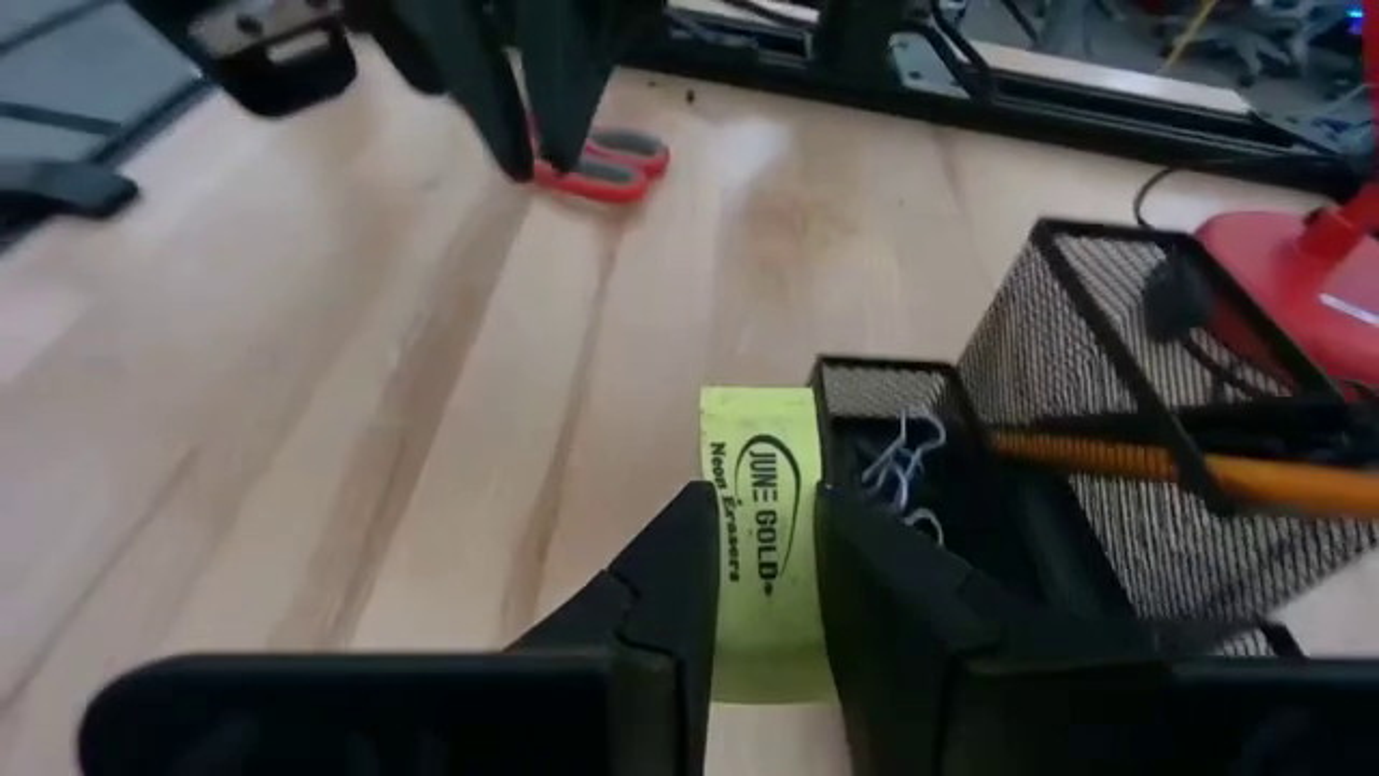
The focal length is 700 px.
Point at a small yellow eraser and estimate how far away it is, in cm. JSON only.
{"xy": [759, 421], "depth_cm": 11.0}
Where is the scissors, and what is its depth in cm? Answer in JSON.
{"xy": [625, 160], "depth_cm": 36.5}
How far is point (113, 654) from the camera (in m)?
0.180
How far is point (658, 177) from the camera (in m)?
0.374
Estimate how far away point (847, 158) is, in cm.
42.1
